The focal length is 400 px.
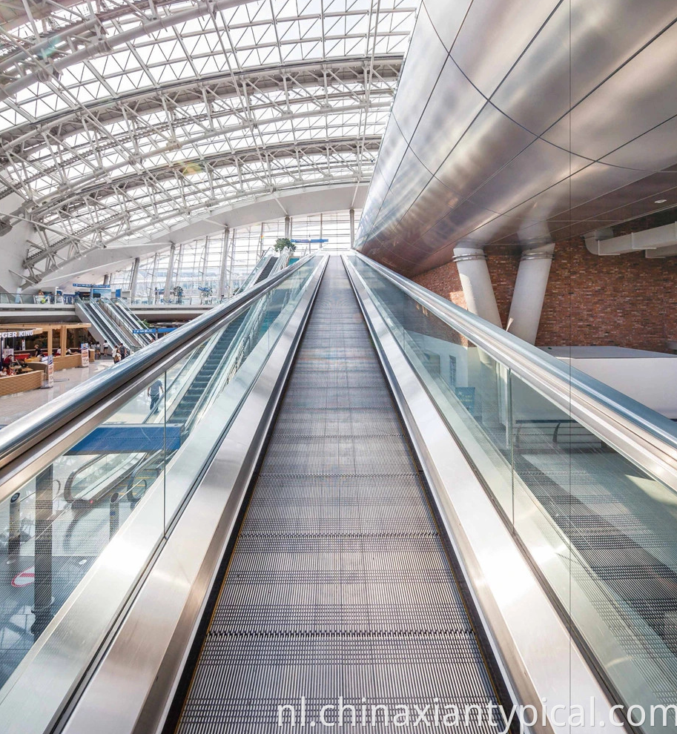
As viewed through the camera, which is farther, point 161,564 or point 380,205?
point 380,205

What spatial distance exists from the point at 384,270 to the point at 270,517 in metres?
4.29

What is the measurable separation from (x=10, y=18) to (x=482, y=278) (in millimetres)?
20554

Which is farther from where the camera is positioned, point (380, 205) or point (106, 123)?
point (106, 123)

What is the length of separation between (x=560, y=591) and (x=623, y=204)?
258 inches

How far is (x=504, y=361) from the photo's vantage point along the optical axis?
5.45 ft

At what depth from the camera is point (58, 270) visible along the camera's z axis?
33151 mm

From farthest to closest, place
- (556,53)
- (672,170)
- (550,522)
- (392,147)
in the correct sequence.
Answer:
(392,147) > (672,170) > (556,53) > (550,522)

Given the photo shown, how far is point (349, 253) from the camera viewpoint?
33.1 meters

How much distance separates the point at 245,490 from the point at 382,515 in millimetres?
787

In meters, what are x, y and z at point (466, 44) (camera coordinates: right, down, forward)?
(1.34, -3.40, 4.22)

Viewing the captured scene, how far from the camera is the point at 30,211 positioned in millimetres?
26998

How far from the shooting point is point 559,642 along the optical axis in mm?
1229

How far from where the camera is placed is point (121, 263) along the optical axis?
40.6 m

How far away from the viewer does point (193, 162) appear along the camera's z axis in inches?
1143

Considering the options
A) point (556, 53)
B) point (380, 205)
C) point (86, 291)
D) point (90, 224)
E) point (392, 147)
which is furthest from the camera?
point (90, 224)

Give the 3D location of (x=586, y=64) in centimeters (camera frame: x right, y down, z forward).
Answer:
(206, -253, 334)

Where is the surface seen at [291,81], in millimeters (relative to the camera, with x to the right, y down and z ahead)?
(-2623, -15755, 21991)

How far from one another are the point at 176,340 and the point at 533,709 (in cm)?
179

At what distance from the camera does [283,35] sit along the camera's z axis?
19.1 metres

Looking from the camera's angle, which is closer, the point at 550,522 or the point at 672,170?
the point at 550,522

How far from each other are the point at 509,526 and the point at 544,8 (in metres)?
4.06

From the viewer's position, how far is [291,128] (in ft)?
92.4
